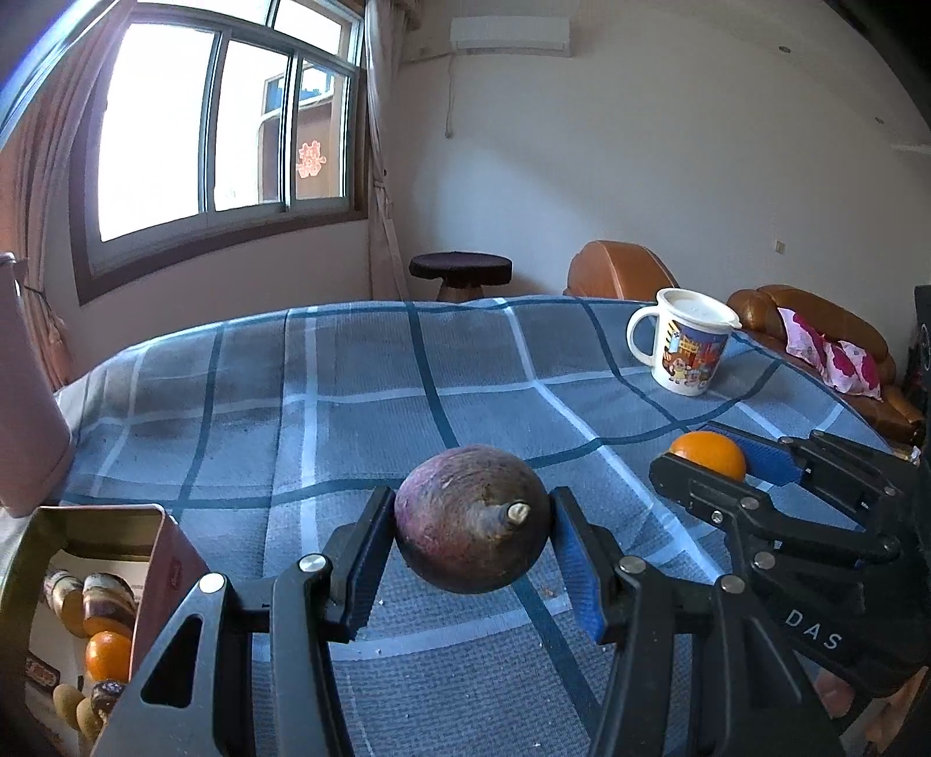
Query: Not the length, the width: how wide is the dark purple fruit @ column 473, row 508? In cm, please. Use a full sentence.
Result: The dark purple fruit @ column 473, row 508 has a width of 4.7 cm.
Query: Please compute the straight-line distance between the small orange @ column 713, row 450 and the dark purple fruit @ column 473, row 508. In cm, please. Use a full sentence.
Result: The distance of the small orange @ column 713, row 450 from the dark purple fruit @ column 473, row 508 is about 10.4 cm.
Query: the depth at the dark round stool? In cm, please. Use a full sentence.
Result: The dark round stool sits 193.8 cm from the camera.
